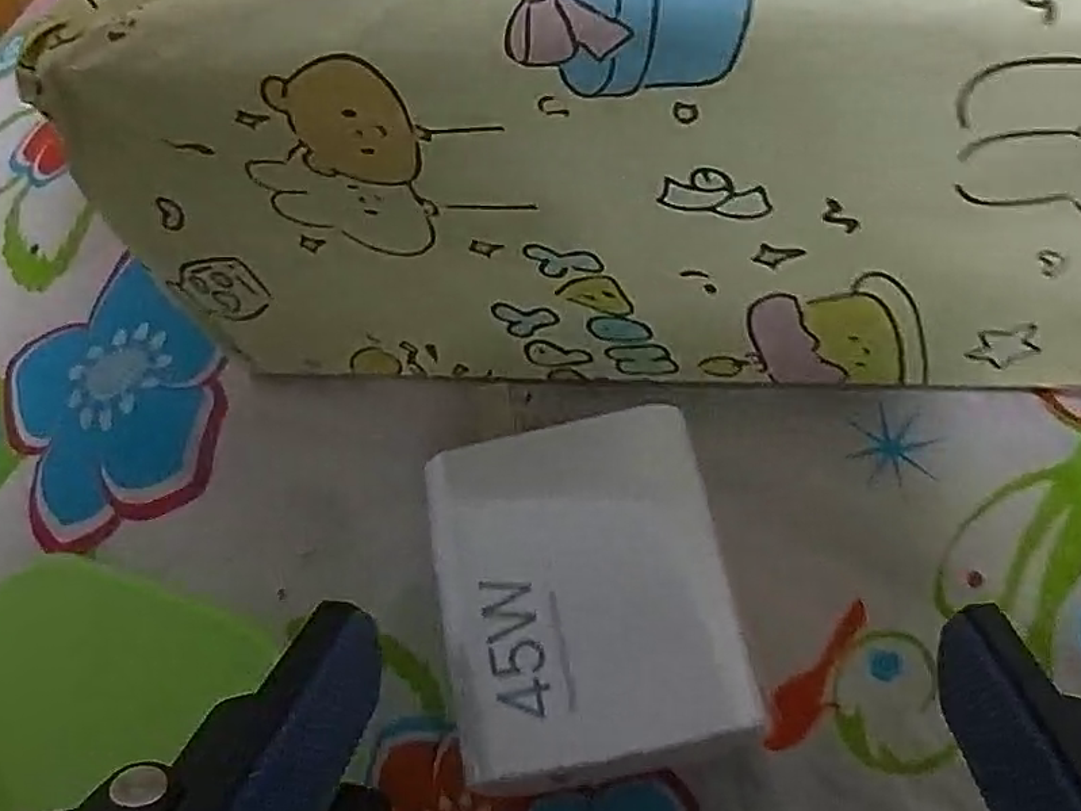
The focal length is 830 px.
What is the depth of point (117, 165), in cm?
11.1
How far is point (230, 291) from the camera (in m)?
0.142
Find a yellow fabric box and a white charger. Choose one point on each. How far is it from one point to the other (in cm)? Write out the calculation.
Yellow fabric box: pixel (666, 144), depth ≈ 10.6 cm
White charger: pixel (585, 604), depth ≈ 12.3 cm
Difference across the image ≈ 6.6 cm
Depth difference = 12.3 − 10.6 = 1.7 cm
Straight-line distance = √(difference across the image² + depth difference²) = √(6.6² + 1.7²) = 6.8 cm
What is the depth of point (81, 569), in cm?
15.6
